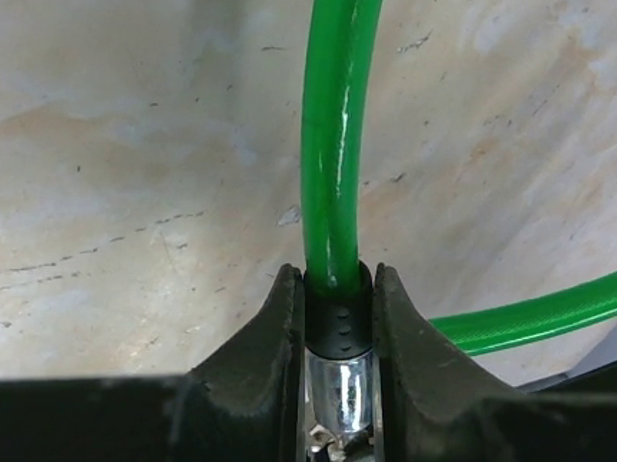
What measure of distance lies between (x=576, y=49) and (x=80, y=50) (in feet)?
0.570

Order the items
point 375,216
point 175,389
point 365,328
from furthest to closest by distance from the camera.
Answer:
point 375,216 → point 365,328 → point 175,389

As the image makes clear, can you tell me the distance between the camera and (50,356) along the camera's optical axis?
167mm

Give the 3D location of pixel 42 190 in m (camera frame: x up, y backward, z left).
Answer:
(0.009, -0.127, 0.059)

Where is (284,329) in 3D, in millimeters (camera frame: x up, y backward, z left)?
(-17, -100, 4)

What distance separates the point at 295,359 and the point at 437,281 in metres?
0.201

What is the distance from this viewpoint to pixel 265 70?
13.6cm

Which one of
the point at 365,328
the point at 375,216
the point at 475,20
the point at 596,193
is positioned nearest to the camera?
the point at 365,328

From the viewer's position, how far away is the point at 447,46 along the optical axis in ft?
0.537

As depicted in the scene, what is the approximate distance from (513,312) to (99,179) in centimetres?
11.8

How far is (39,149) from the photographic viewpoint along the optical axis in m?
0.120

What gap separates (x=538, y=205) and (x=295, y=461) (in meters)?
0.241

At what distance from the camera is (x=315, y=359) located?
0.458 feet

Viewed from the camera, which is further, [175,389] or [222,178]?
[222,178]

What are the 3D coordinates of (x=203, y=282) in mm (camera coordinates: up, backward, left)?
(-16, -180, 33)

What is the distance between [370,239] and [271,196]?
0.060 metres

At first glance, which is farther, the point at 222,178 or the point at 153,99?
the point at 222,178

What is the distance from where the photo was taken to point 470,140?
20.5 centimetres

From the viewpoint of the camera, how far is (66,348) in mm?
168

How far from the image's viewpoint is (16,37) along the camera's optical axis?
0.103m

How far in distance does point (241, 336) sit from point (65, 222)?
64 millimetres

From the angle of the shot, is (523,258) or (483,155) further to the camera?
(523,258)

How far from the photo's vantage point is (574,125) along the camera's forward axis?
0.242 meters
